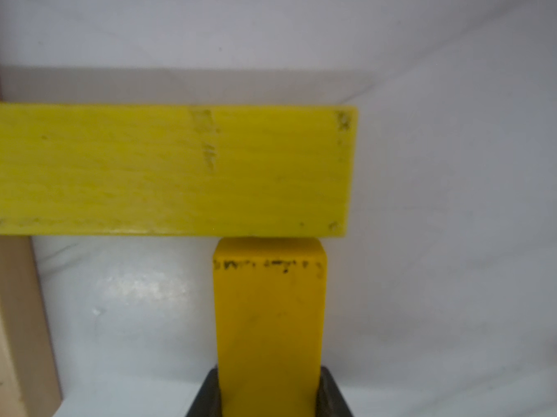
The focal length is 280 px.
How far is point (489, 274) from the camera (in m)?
0.09
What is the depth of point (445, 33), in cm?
6.8
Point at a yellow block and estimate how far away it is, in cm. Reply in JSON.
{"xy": [269, 308], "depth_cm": 7.1}
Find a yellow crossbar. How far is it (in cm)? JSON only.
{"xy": [158, 167], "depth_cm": 6.3}
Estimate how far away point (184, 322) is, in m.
0.09
